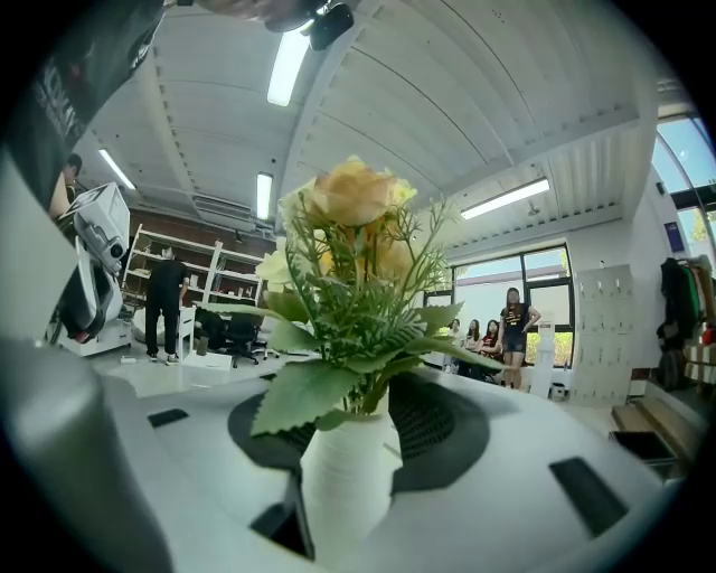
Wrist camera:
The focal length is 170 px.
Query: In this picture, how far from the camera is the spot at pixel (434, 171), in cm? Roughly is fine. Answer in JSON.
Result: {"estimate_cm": 183}
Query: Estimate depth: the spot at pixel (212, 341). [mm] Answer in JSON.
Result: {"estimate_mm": 2354}
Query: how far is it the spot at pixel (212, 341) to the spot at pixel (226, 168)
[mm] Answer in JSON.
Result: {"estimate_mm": 2918}
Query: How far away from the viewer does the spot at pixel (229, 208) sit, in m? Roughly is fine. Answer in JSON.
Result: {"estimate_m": 2.80}
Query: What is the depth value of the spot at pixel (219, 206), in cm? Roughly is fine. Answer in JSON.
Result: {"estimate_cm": 268}
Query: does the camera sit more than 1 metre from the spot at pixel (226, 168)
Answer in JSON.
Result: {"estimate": true}
